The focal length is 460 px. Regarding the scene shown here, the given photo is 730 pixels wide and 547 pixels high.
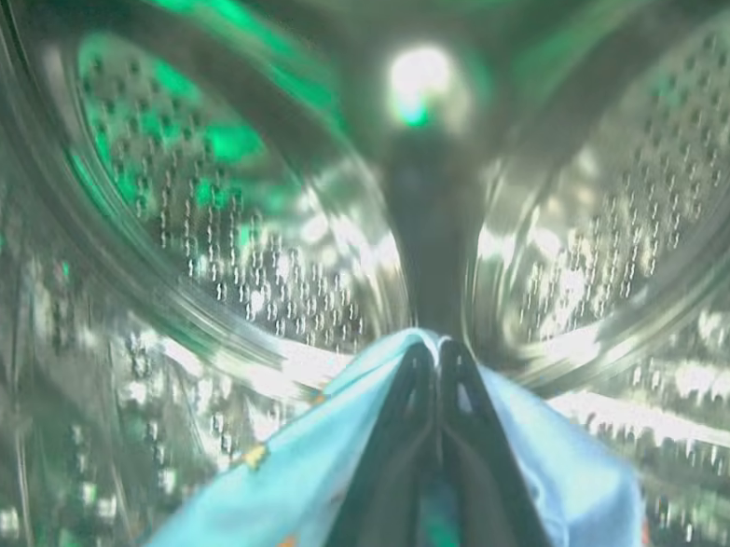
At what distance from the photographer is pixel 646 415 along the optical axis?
0.258 metres

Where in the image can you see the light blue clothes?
[263, 516]

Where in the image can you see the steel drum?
(227, 225)

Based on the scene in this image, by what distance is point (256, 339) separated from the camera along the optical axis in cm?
37.1

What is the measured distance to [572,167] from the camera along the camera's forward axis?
0.998ft

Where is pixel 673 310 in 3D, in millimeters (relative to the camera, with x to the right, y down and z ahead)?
(204, 24, 272)

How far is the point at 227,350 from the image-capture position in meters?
0.369

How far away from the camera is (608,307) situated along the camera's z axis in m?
0.312

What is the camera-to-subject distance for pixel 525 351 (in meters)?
0.339

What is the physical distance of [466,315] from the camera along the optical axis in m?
0.349

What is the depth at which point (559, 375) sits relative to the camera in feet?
1.049
